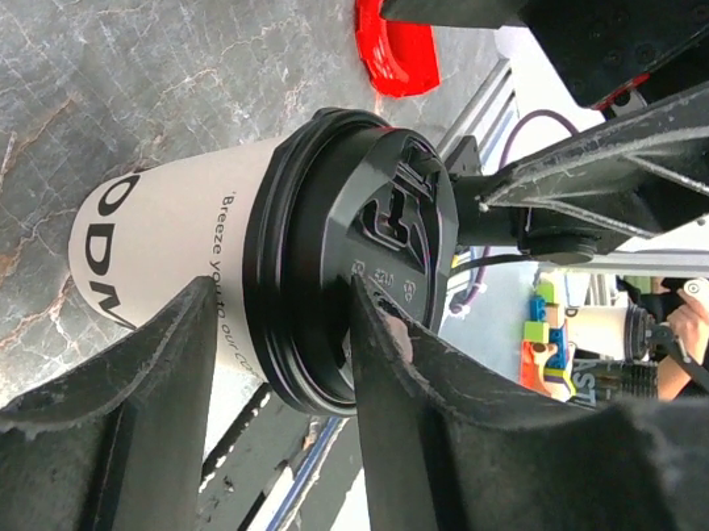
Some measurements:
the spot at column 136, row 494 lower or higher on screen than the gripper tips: Lower
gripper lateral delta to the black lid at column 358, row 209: Right by 2.0 centimeters
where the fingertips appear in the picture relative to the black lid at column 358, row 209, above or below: Below
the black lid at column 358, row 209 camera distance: 14.6 centimeters
